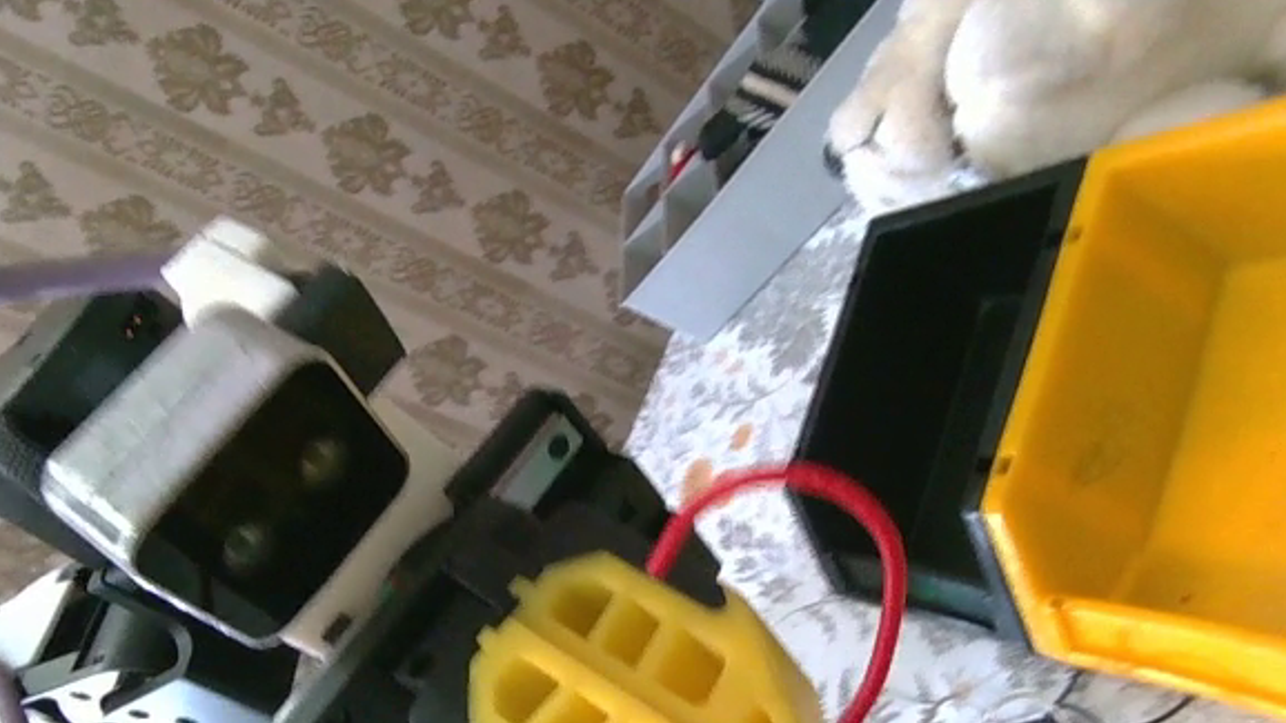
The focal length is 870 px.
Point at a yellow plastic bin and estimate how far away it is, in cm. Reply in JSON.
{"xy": [1160, 503], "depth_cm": 32.3}
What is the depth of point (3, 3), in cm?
61.4
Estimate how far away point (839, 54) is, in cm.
51.0
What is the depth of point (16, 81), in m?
0.63
